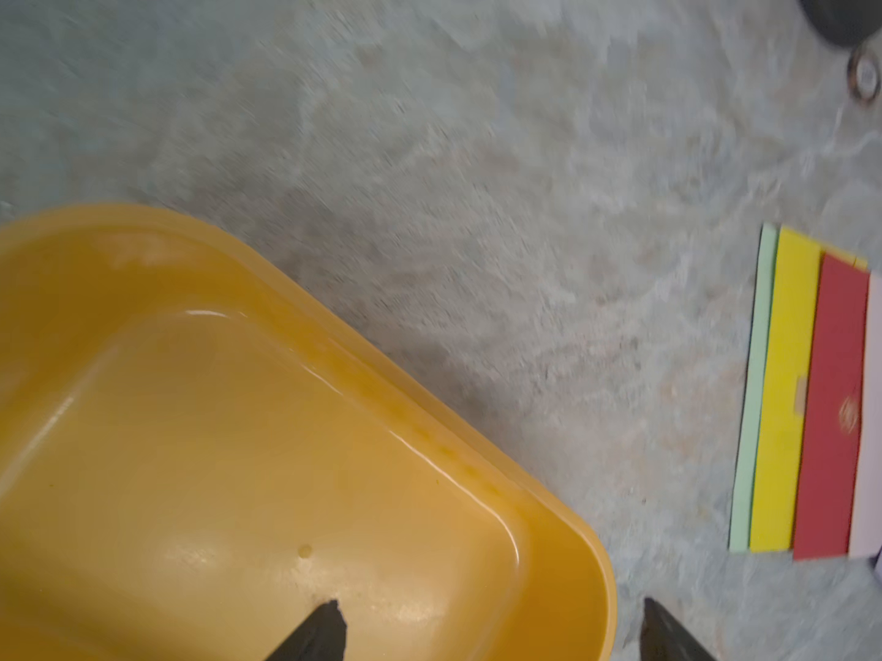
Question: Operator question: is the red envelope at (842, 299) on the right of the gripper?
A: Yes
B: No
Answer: A

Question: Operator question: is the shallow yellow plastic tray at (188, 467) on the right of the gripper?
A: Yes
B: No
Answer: B

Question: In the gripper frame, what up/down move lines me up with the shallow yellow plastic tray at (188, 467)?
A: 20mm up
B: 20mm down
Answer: B

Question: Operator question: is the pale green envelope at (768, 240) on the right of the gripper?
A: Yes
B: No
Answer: A

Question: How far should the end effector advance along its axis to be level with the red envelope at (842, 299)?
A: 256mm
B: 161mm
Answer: A

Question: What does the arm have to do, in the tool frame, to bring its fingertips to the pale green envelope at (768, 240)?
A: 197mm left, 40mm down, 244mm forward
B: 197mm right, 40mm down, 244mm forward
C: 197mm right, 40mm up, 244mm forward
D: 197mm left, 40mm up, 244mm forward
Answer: C

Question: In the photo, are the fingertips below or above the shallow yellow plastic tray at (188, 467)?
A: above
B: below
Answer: B

